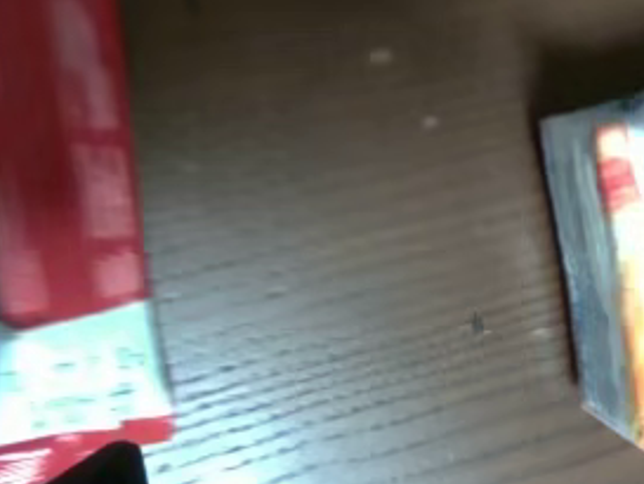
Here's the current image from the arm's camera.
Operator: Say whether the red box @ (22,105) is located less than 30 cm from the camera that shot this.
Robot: Yes
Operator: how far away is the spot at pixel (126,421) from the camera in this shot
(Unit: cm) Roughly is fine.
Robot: About 16 cm
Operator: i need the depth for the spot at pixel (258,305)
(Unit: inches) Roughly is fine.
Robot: About 7 in
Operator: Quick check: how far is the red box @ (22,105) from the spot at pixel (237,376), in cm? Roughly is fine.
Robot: About 7 cm
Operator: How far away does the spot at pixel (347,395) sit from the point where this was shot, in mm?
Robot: About 174 mm
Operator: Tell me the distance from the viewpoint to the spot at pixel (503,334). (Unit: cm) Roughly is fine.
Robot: About 18 cm
